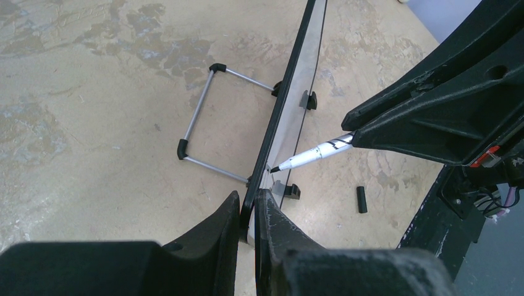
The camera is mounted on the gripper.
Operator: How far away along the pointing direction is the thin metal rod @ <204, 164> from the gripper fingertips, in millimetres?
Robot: Roughly 133 mm
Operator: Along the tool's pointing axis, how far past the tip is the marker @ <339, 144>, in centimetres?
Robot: Roughly 3.4 cm
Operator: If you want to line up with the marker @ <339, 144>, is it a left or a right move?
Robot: Right
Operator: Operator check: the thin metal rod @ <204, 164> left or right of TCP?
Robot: Left
